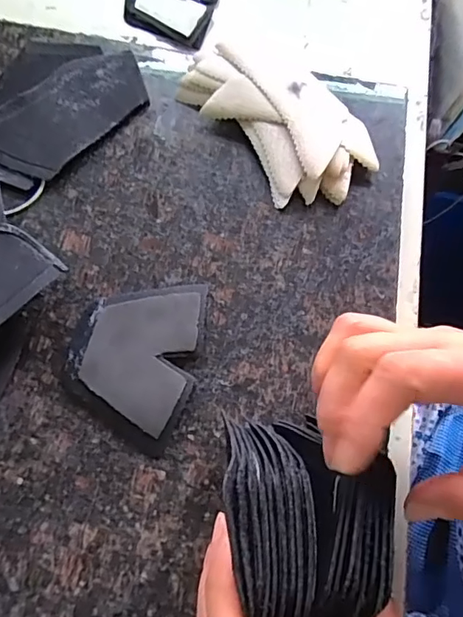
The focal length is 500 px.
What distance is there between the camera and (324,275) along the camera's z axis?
0.333 metres

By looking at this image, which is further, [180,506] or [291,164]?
[291,164]

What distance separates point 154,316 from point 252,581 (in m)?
0.162

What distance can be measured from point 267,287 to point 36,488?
6.99 inches

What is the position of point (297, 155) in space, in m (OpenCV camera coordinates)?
(0.048, -0.108, 0.348)

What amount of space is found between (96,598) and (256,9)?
0.476 metres

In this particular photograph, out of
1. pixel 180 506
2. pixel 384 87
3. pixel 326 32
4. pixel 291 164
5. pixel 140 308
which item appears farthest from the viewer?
pixel 326 32

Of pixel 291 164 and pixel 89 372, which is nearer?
pixel 89 372

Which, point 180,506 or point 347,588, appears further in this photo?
point 180,506

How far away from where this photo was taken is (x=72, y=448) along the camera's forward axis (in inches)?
11.63

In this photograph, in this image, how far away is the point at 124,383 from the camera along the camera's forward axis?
0.986ft

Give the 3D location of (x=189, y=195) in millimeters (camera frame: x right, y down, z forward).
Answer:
(-28, -81, 355)

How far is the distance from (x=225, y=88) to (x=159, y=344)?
19.5 centimetres

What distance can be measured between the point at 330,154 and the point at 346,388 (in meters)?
0.192

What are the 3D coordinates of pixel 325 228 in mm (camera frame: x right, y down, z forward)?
(67, -57, 345)

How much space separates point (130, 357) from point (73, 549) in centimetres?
10.5

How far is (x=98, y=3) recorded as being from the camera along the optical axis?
1.484 feet

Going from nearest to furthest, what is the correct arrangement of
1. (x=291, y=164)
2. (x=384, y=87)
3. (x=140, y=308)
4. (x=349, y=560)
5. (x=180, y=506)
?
(x=349, y=560)
(x=180, y=506)
(x=140, y=308)
(x=291, y=164)
(x=384, y=87)

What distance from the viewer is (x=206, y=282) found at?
331mm

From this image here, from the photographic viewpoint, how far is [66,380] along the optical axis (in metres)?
0.308

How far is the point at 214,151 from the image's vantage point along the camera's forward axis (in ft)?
1.205

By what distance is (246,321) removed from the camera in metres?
0.322

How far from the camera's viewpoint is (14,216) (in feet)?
1.141
